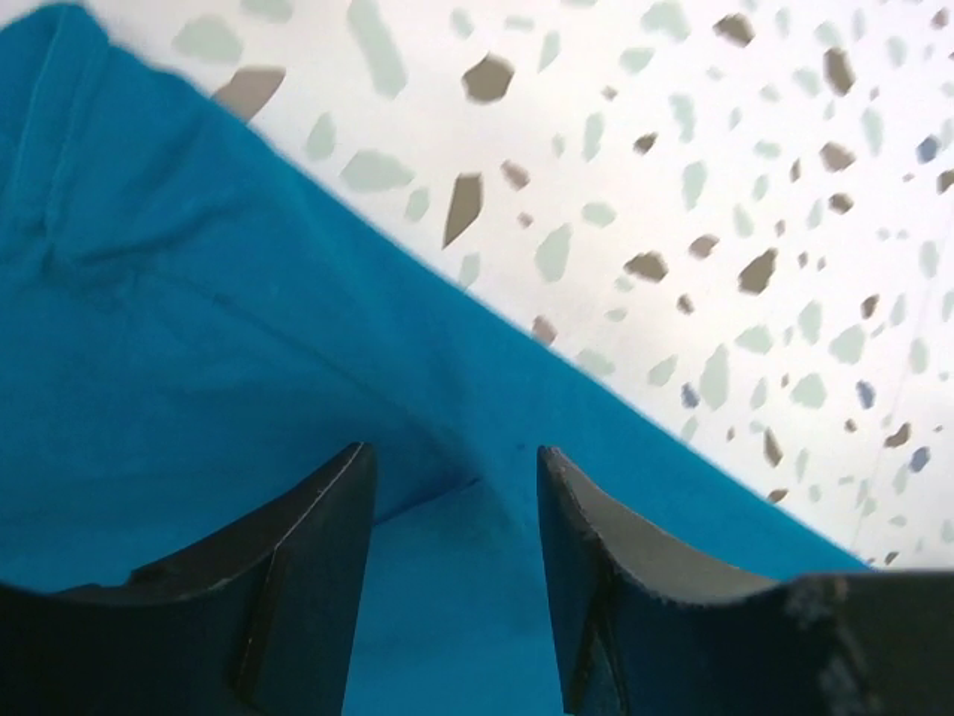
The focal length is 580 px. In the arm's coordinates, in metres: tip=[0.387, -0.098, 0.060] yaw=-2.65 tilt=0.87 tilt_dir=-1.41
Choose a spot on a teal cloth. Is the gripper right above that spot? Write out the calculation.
Teal cloth: at (210, 327)
Where the gripper would land: (422, 440)
Offset right in the image ≈ -0.059 m
Offset up in the image ≈ 0.034 m
Image right, in the arm's axes = (cos(yaw), sin(yaw)) = (cos(-2.65), sin(-2.65)) = (-0.882, -0.472)
Image up, in the arm's axes = (-sin(yaw), cos(yaw)) = (0.472, -0.882)
Move = offset right × image right + offset up × image up = -0.059 × (-0.882, -0.472) + 0.034 × (0.472, -0.882) = (0.068, -0.002) m
New position = tip + move = (0.387, -0.098) + (0.068, -0.002) = (0.455, -0.100) m
Distance to move = √(0.068² + (-0.002)²) = 0.068 m
Lined up (within 0.02 m)? 0.068 ≥ 0.02, so no
